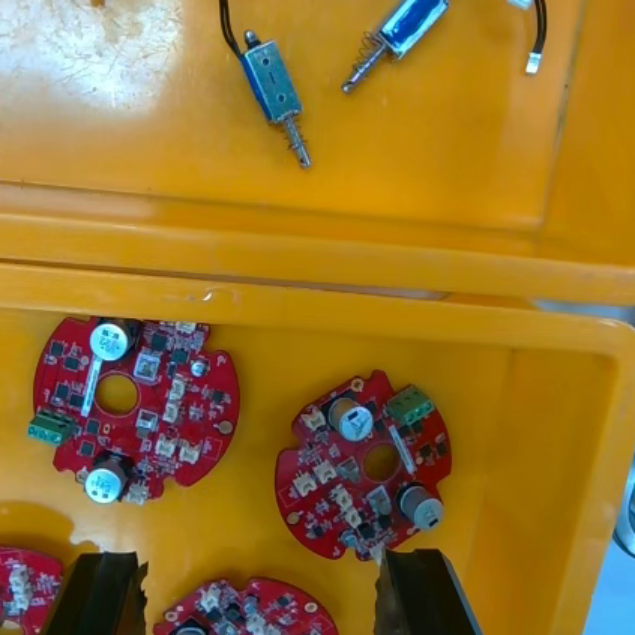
How much distance separates the camera from the red circuit board at (308, 488)?
274 mm.

Can I get the width of the green terminal block at (410, 404)?
18 mm.

What width must the gripper clear to close on the red circuit board at (308, 488)?
90 mm.

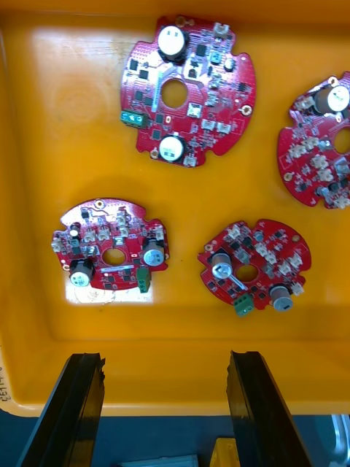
How much distance separates the camera from the green connector at (244, 303)?
252 mm.

Can I get the width of the green connector at (244, 303)?
17 mm.

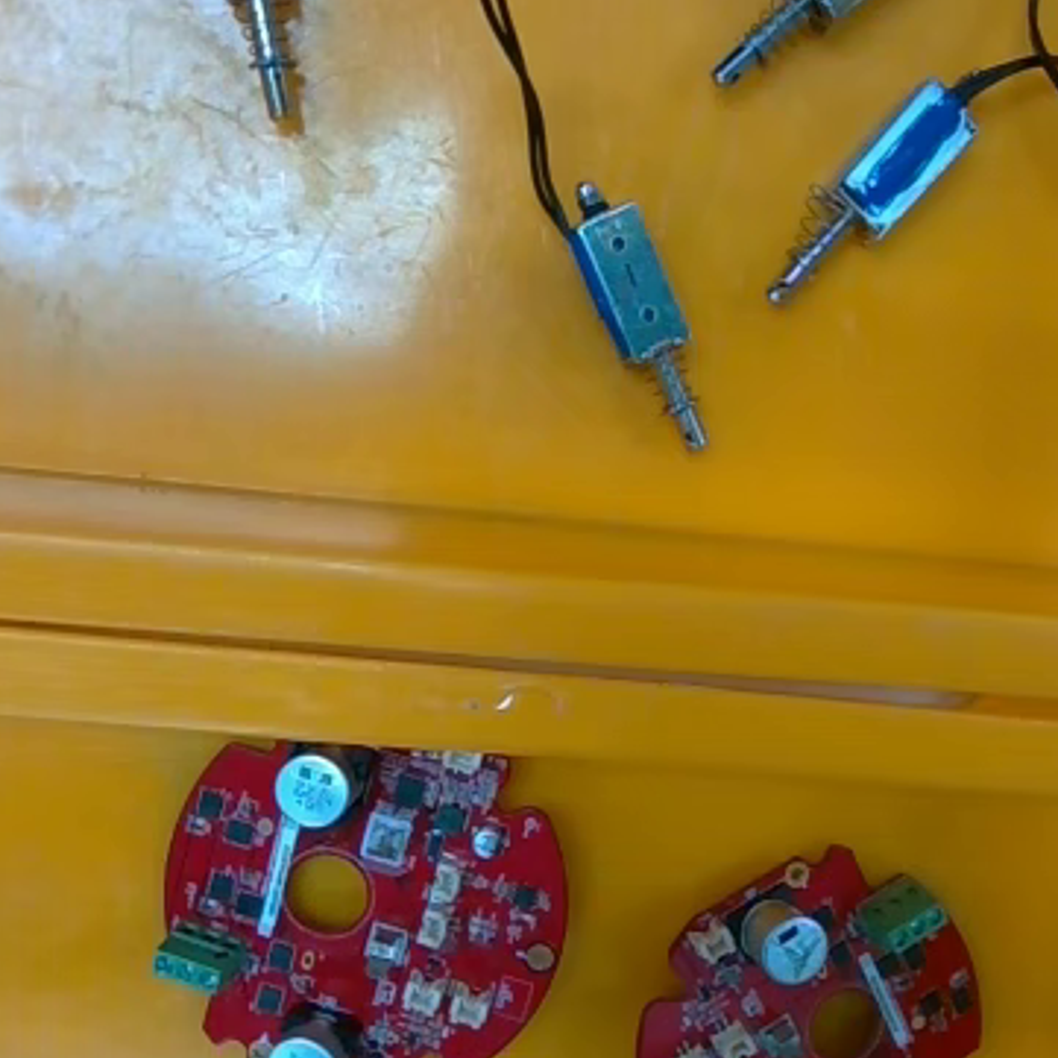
How much distance separates the camera from the green terminal block at (901, 912)?
276 mm.

